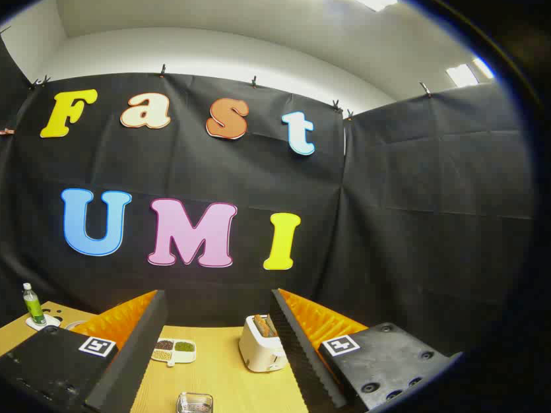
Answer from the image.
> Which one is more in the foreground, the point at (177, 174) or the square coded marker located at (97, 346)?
The square coded marker located at (97, 346).
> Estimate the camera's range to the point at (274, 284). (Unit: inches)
37.0 inches.
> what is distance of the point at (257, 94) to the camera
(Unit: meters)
0.933 meters.
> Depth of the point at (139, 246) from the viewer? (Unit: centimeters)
71.0 centimeters.
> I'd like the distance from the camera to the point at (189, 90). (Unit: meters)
0.797 meters.
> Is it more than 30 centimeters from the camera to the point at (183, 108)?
Yes.
